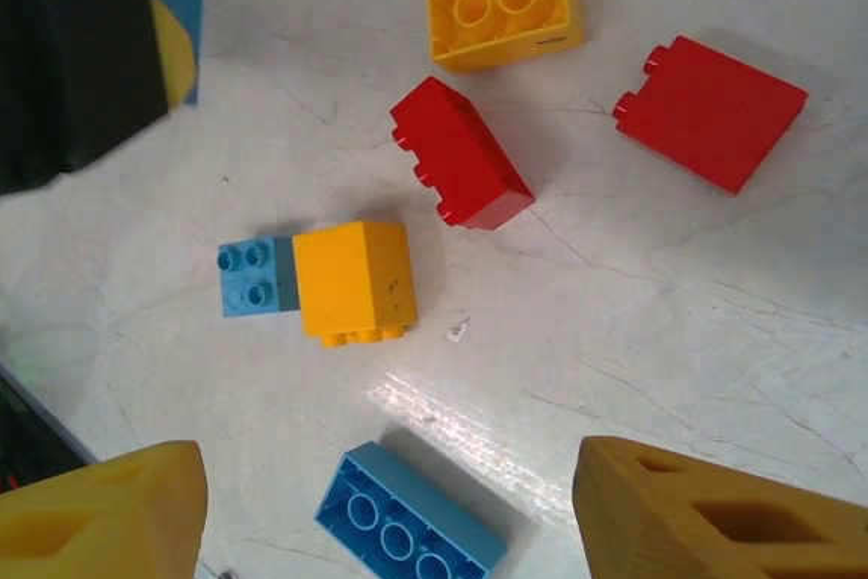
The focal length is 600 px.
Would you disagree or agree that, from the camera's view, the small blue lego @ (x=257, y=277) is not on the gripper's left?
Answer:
disagree
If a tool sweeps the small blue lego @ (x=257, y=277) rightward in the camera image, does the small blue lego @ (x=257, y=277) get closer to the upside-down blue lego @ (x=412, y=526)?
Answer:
yes
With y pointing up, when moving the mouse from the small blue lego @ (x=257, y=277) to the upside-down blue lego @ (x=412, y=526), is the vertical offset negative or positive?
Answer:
negative
